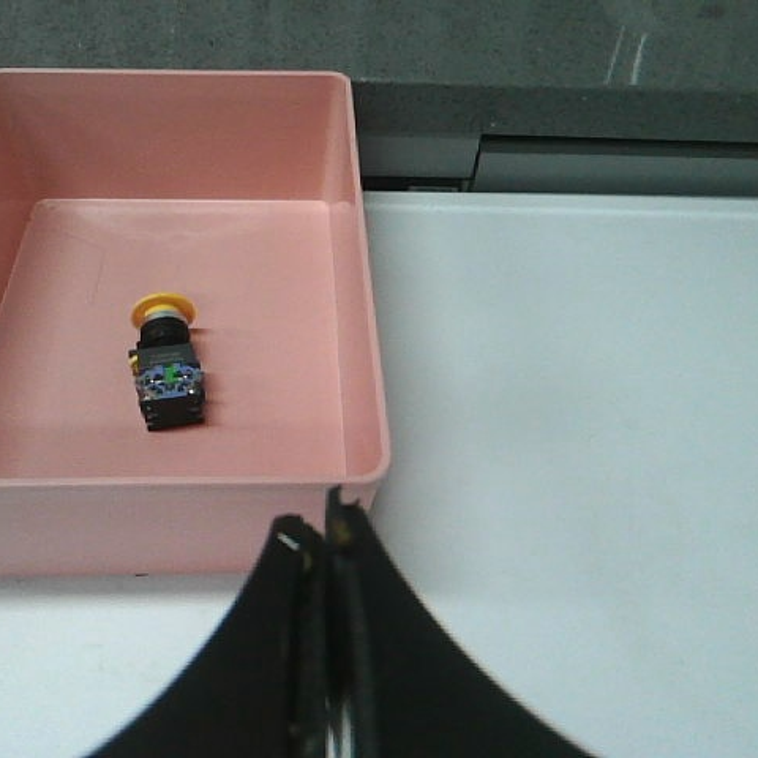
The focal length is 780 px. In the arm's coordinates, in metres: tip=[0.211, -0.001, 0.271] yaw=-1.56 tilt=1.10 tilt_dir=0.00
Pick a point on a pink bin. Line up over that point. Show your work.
Pink bin: at (106, 529)
Going straight down, the gripper lands: below the image
Offset right in the image ≈ -0.094 m
Offset up in the image ≈ 0.125 m
Image right, in the arm's axes = (cos(yaw), sin(yaw)) = (cos(-1.56), sin(-1.56)) = (0.011, -1.000)
Image up, in the arm's axes = (-sin(yaw), cos(yaw)) = (1.000, 0.011)
Move = offset right * image right + offset up * image up = -0.094 * (0.011, -1.000) + 0.125 * (1.000, 0.011) = (0.124, 0.095) m
Goal = tip + move = (0.211, -0.001) + (0.124, 0.095) = (0.335, 0.094) m
Length of the move = sqrt(0.124^2 + 0.095^2) = 0.156 m
Lined up before moving (within 0.02 m)? 0.156 >= 0.02, so no
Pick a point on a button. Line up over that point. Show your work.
Button: at (168, 362)
Going straight down, the gripper lands: below the image
Offset right in the image ≈ -0.082 m
Offset up in the image ≈ 0.244 m
Image right, in the arm's axes = (cos(yaw), sin(yaw)) = (cos(-1.56), sin(-1.56)) = (0.011, -1.000)
Image up, in the arm's axes = (-sin(yaw), cos(yaw)) = (1.000, 0.011)
Move = offset right * image right + offset up * image up = -0.082 * (0.011, -1.000) + 0.244 * (1.000, 0.011) = (0.243, 0.085) m
Goal = tip + move = (0.211, -0.001) + (0.243, 0.085) = (0.454, 0.084) m
Length of the move = sqrt(0.243^2 + 0.085^2) = 0.257 m
Lined up before moving (within 0.02 m)? 0.257 >= 0.02, so no
